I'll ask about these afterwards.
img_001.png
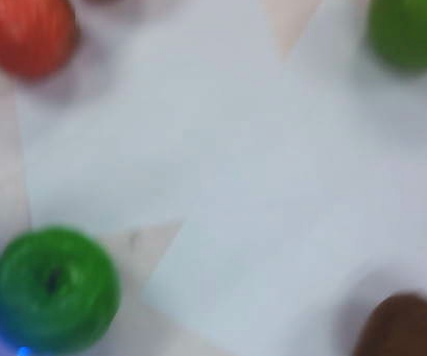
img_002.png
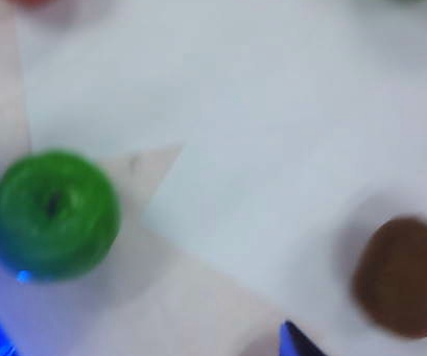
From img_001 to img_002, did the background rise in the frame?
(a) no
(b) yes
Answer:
(b) yes
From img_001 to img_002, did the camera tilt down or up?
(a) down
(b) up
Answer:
(a) down
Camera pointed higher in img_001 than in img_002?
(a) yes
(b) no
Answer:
(a) yes
